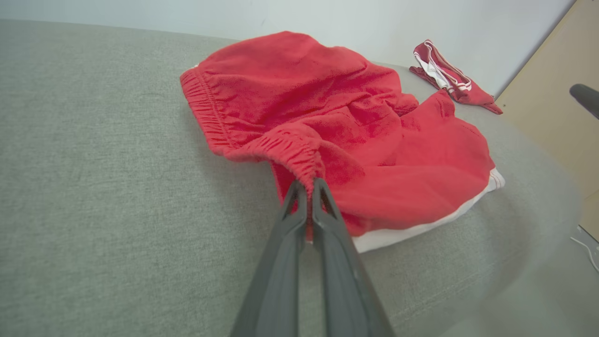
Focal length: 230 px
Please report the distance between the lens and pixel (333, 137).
~0.188 metres.

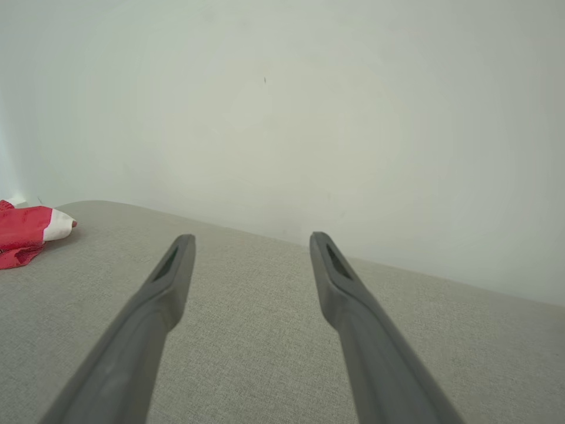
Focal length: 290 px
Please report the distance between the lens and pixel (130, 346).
~0.063 metres.

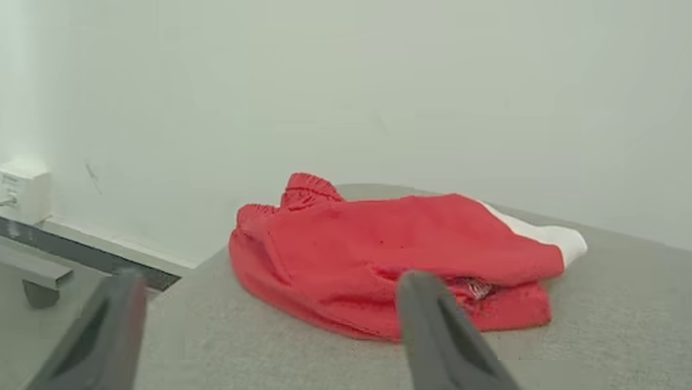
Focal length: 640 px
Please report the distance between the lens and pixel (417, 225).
~0.438 metres.

